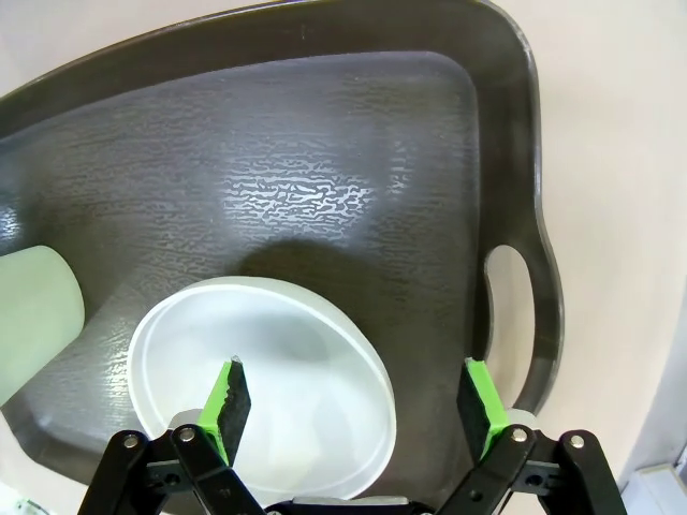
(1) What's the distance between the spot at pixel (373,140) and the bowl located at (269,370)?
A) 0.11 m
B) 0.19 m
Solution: A) 0.11 m
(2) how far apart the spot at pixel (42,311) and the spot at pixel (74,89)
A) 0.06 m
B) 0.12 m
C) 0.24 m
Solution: B) 0.12 m
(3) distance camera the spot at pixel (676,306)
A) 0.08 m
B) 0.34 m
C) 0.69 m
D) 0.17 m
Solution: D) 0.17 m
